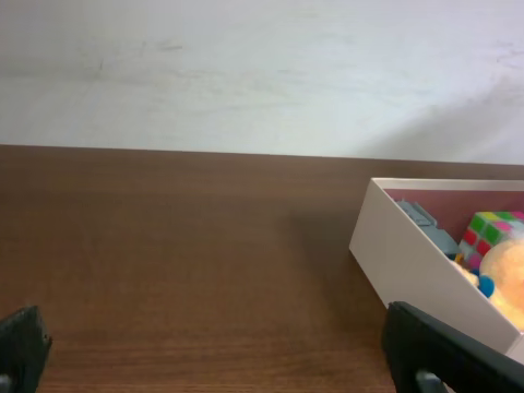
(1) If the end effector travels 2 inches straight along where it's pointed, does it stop short of the plush seen at <519, 278>?
A: Yes
B: No
Solution: A
(2) Check: the plush seen at <519, 278> lies to the left of the end effector?
A: Yes
B: No
Solution: B
